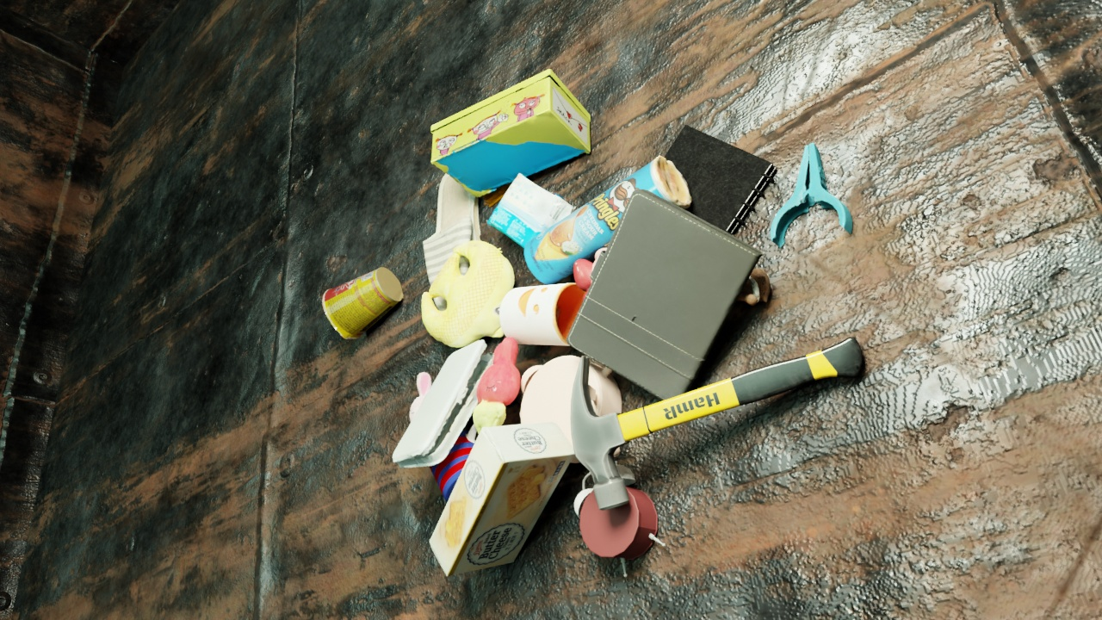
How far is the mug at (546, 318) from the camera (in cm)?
106.6
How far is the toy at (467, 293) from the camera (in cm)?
118.5
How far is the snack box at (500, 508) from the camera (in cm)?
96.3
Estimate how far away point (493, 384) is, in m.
1.038
